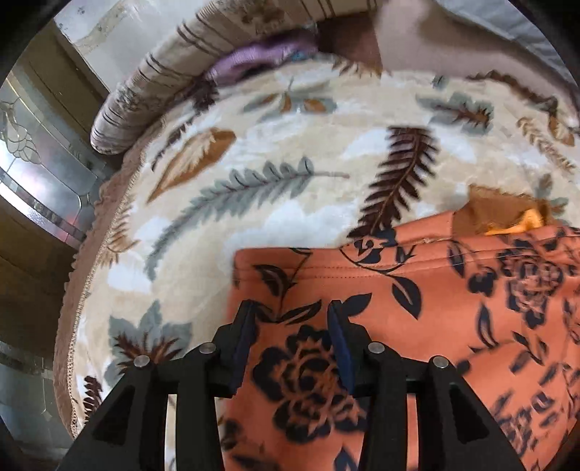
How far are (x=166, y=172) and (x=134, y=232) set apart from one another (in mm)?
108

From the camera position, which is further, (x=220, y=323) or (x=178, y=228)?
(x=178, y=228)

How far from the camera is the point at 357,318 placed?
0.124m

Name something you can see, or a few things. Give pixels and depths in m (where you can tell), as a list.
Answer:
- orange garment (417,312): 0.114 m
- cream leaf-patterned blanket (290,156): 0.232 m
- striped bolster (152,87): 0.271 m
- purple cloth (254,58)
- glass-panelled cabinet (33,163)

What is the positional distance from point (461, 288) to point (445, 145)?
0.580 ft

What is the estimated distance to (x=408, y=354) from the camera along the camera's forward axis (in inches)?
4.14

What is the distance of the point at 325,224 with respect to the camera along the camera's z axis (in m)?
0.184

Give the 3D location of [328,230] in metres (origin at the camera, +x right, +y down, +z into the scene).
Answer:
(0.032, -0.015, 0.181)

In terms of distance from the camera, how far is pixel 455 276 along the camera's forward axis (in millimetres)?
113

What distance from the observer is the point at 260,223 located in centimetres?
20.1

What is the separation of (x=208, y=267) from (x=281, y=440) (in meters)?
0.154

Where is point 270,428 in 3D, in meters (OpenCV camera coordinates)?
(-0.011, 0.107, 0.101)

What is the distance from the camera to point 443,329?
4.02 inches

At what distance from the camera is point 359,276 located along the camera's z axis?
136mm

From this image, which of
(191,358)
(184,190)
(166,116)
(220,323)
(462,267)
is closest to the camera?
(191,358)

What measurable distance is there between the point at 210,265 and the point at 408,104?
327mm

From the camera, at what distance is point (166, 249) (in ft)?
0.737

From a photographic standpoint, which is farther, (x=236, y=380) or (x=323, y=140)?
(x=323, y=140)
